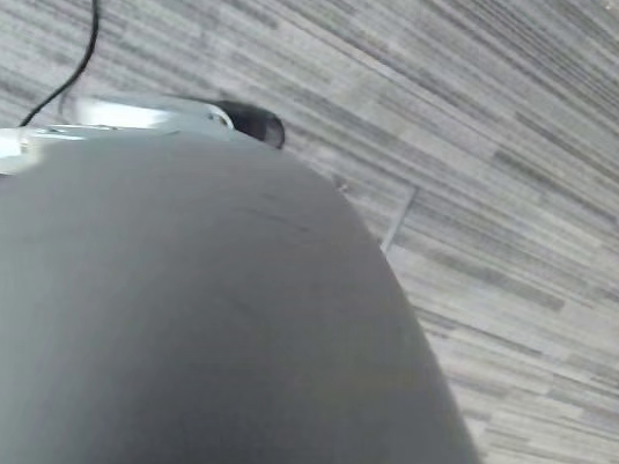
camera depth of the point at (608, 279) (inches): 29.7
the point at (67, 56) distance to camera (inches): 21.8
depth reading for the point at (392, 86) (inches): 23.6
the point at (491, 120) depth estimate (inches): 25.0
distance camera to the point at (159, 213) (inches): 3.5
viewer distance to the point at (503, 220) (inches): 27.1
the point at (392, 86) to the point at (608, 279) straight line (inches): 26.7
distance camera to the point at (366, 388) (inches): 2.6
